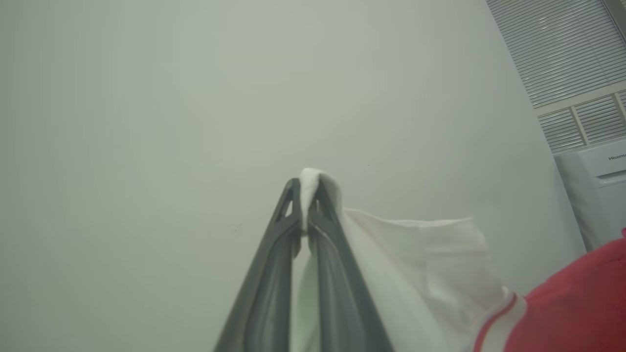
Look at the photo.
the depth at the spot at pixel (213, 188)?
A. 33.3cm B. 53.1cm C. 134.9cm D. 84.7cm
B
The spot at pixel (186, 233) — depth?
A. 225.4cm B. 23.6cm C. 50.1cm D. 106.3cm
C
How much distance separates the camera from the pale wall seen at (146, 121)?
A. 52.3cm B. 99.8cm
A
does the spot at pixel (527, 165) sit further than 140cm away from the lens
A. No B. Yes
A
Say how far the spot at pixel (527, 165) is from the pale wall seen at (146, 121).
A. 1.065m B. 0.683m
A
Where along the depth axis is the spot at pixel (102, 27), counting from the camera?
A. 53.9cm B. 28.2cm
A
